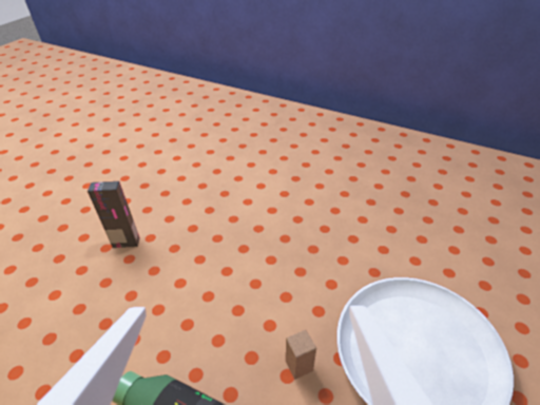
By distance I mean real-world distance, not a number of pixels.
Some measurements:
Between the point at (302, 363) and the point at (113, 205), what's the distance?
0.29m.

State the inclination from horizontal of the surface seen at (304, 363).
90 degrees.

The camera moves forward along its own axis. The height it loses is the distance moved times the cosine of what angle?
47 degrees.

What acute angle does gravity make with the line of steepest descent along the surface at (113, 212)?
0 degrees.

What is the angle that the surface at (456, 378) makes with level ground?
0 degrees.

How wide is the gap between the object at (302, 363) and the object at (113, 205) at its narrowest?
0.26m.

